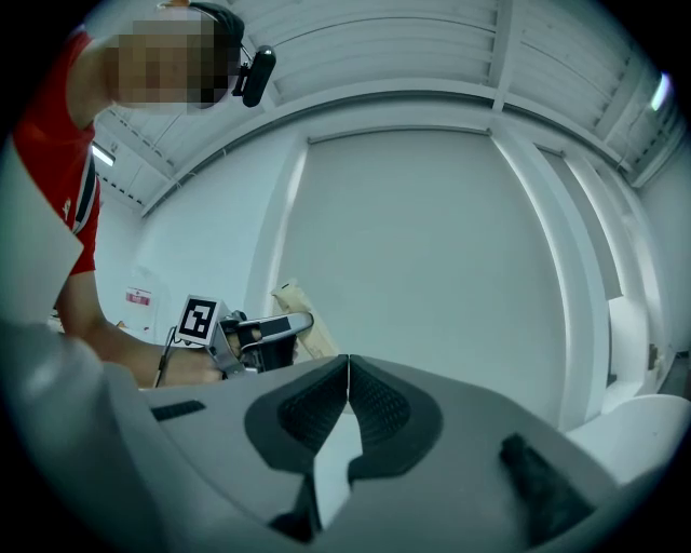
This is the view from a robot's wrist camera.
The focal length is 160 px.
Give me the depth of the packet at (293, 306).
I'd estimate 23.6 cm.
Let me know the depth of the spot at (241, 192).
Depth: 90.3 cm.
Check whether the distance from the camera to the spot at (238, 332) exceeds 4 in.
Yes
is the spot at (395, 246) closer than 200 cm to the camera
Yes
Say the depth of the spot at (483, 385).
48.0 cm from the camera.
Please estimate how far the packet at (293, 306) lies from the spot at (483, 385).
Roughly 79.6 cm in a straight line.
